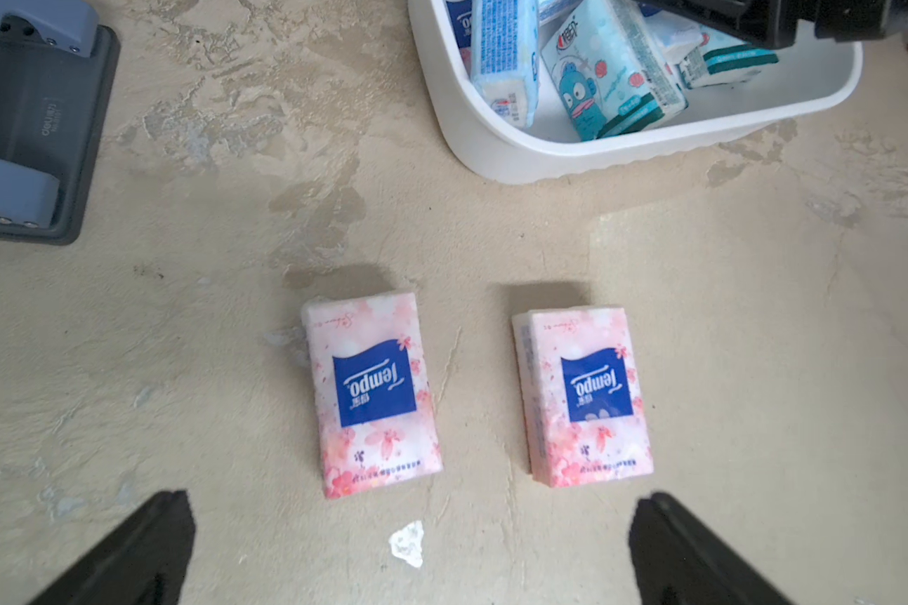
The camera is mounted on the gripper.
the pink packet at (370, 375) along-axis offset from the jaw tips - 90 mm
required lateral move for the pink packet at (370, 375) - left
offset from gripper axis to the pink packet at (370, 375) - left 19 mm and down 45 mm
